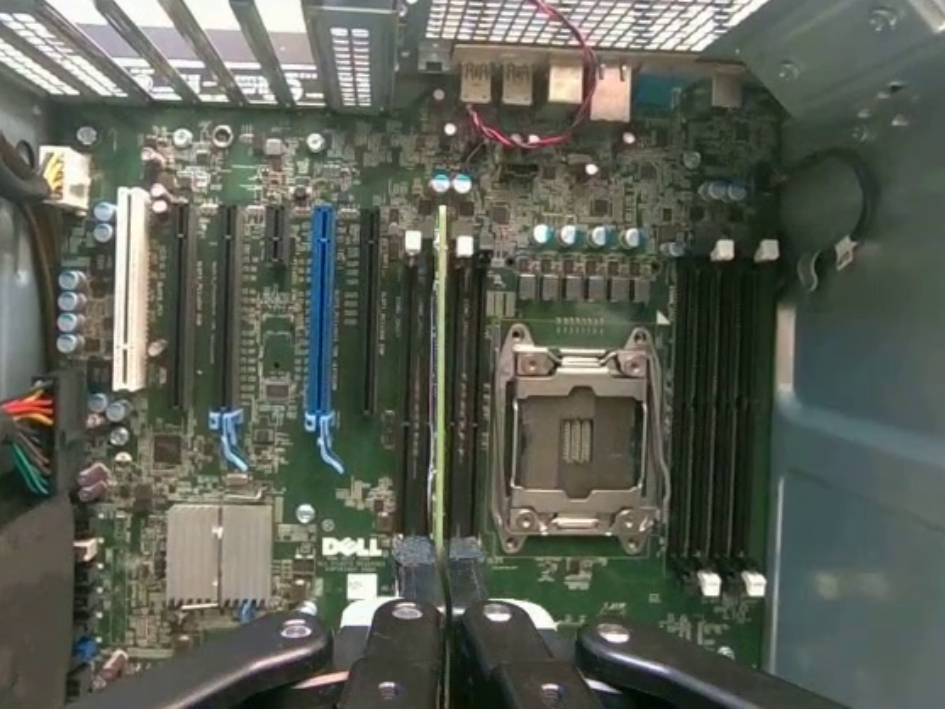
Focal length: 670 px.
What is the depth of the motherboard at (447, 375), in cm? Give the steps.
Physical span ~ 26.0 cm
Opposite edges: (89, 379), (674, 374)
Span in pixels = sqrt((674 - 89)**2 + (379 - 374)**2) = 585 px
Depth = focal length * physical span / span in pixels = 670 * 26.0 / 585 = 29.8 cm
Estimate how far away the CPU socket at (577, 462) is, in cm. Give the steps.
Physical span ~ 8.3 cm
Opposite edges: (576, 534), (579, 347)
Span in pixels = sqrt((579 - 576)**2 + (534 - 347)**2) = 187 px
Depth = focal length * physical span / span in pixels = 670 * 8.3 / 187 = 29.7 cm
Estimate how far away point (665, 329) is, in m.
0.30
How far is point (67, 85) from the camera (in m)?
0.27
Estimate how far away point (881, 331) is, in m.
0.24
